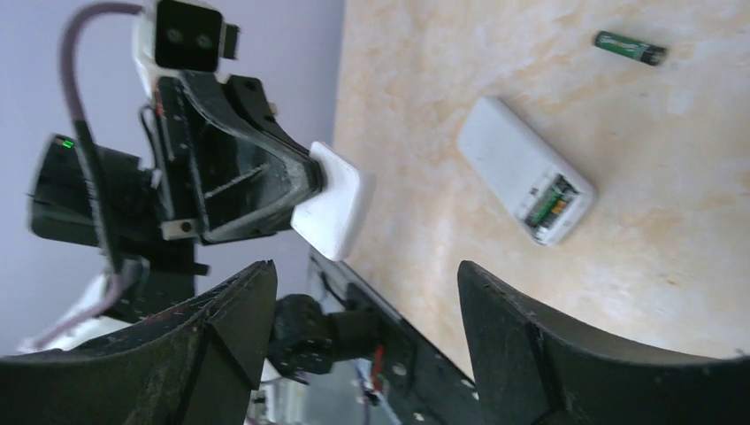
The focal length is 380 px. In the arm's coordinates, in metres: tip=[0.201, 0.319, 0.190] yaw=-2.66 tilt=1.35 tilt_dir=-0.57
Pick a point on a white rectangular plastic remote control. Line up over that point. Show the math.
White rectangular plastic remote control: pixel (512, 168)
Where the gripper would land: (638, 268)
Offset right in the picture ≈ -0.071 m
Offset up in the picture ≈ 0.074 m
Picture right, in the arm's axes = (cos(yaw), sin(yaw)) = (cos(-2.66), sin(-2.66)) = (-0.886, -0.463)
Picture up, in the arm's axes = (-sin(yaw), cos(yaw)) = (0.463, -0.886)
Move = offset right · picture right + offset up · picture up = -0.071 · (-0.886, -0.463) + 0.074 · (0.463, -0.886) = (0.097, -0.033) m
Target = tip + move = (0.201, 0.319) + (0.097, -0.033) = (0.298, 0.286) m
Length of the move = √(0.097² + (-0.033)²) = 0.102 m
Lined up already (within 0.02 m)? 0.102 ≥ 0.02, so no
